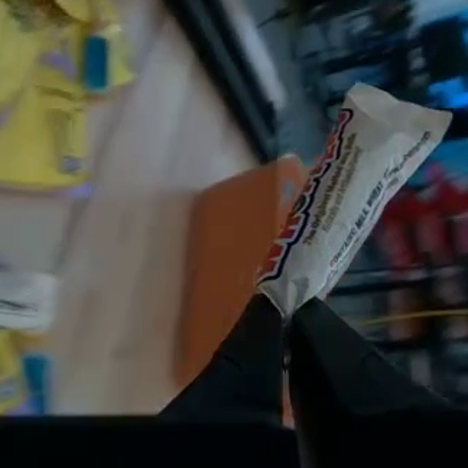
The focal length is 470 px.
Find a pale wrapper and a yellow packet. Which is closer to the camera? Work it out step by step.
Pale wrapper: pixel (387, 133), depth ≈ 12.1 cm
Yellow packet: pixel (18, 149), depth ≈ 21.9 cm
Compare the depths: 12.1 < 21.9
Closer: pale wrapper
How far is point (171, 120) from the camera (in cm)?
37.3
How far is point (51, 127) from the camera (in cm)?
23.6
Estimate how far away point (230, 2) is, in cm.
52.6
